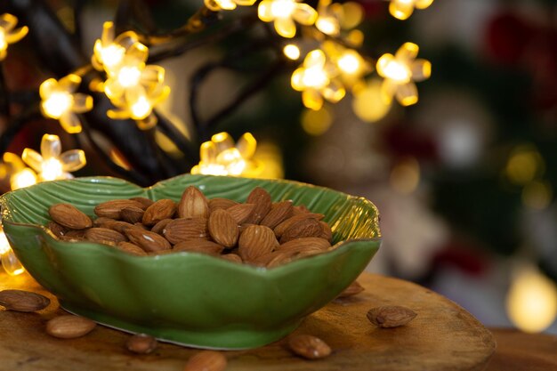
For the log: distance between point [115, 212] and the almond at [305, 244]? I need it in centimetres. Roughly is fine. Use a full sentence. A straight line from point [115, 212] to the almond at [305, 244] would be 10 cm long.
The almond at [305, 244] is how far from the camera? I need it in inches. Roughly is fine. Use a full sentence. The almond at [305, 244] lies at roughly 20 in from the camera.
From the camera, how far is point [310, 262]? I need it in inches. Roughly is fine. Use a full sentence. In this image, the depth of point [310, 262] is roughly 19 in.
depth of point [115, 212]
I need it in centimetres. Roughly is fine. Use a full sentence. In this image, the depth of point [115, 212] is roughly 55 cm.
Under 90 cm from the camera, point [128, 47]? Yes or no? yes
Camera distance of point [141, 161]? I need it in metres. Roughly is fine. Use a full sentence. The estimated depth of point [141, 161] from the camera is 0.70 m.
